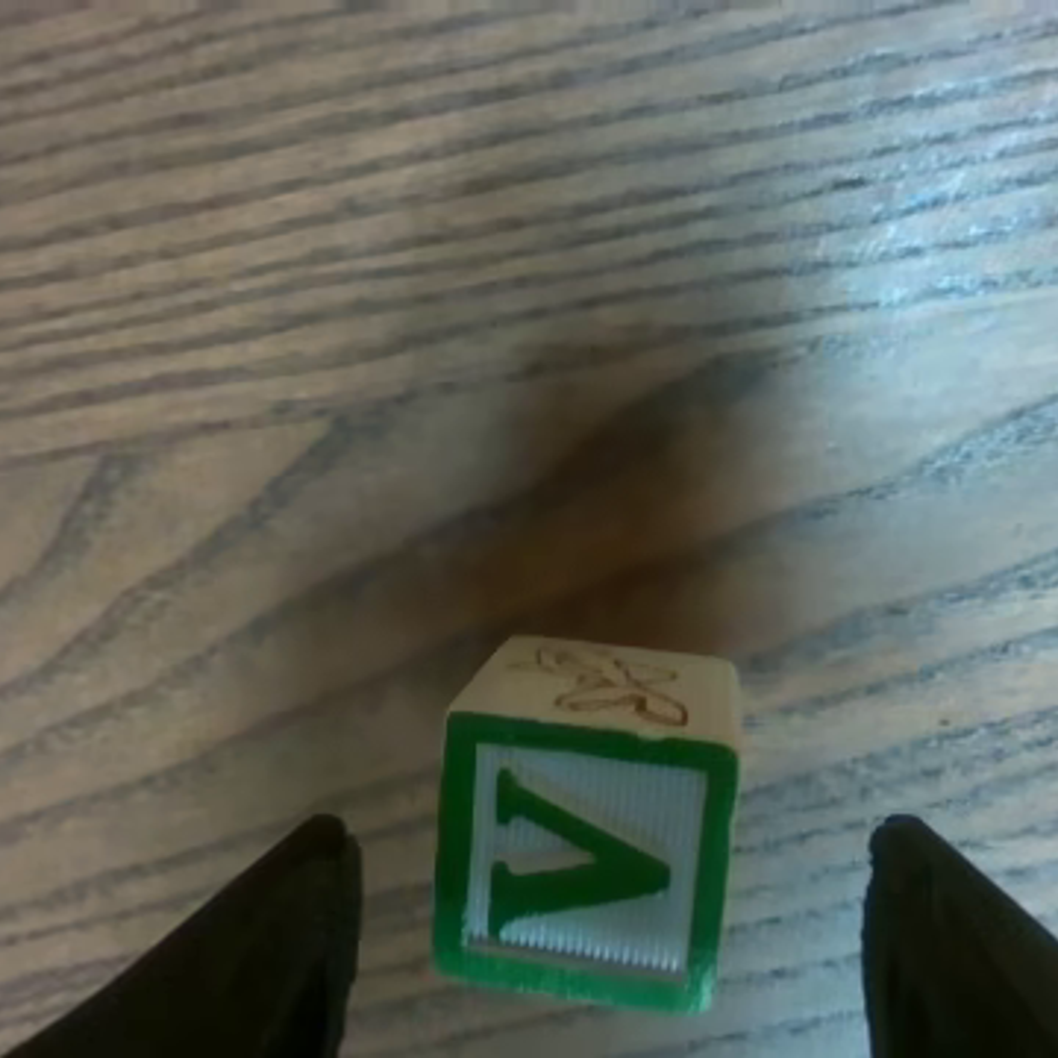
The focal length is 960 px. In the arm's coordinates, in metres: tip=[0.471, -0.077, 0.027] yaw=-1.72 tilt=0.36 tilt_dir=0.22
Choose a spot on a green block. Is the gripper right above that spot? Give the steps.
Green block: at (589, 739)
Spot straight below the gripper: (587, 868)
Offset right in the picture ~ 0.000 m
Offset up in the picture ~ 0.013 m
Picture right, in the arm's axes = (cos(yaw), sin(yaw)) = (cos(-1.72), sin(-1.72)) = (-0.149, -0.989)
Picture up, in the arm's axes = (-sin(yaw), cos(yaw)) = (0.989, -0.149)
Move = offset right * picture right + offset up * picture up = 0.000 * (-0.149, -0.989) + 0.013 * (0.989, -0.149) = (0.013, -0.002) m
Target = tip + move = (0.471, -0.077) + (0.013, -0.002) = (0.484, -0.079) m
Distance to move = sqrt(0.013**2 + (-0.002)**2) = 0.013 m
Lined up (within 0.02 m)? 0.013 < 0.02, so yes
